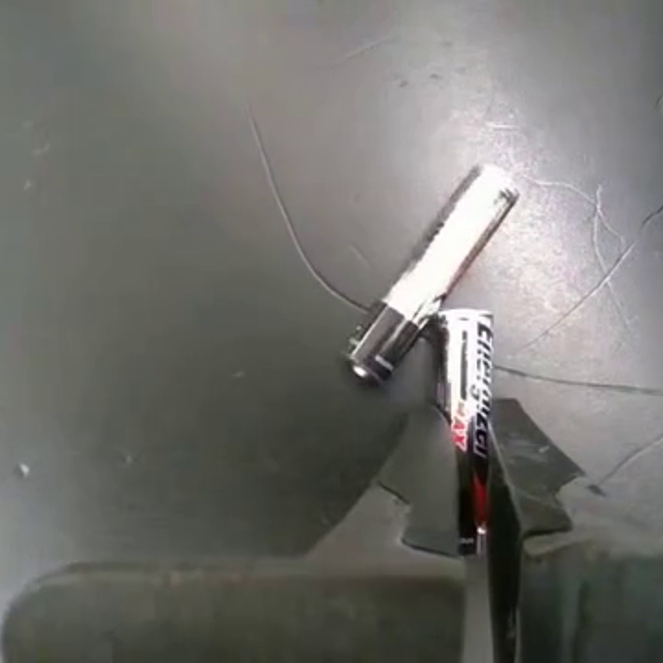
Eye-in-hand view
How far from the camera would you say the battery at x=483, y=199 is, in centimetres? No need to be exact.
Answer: 10 centimetres
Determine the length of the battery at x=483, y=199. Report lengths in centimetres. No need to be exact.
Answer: 4 centimetres
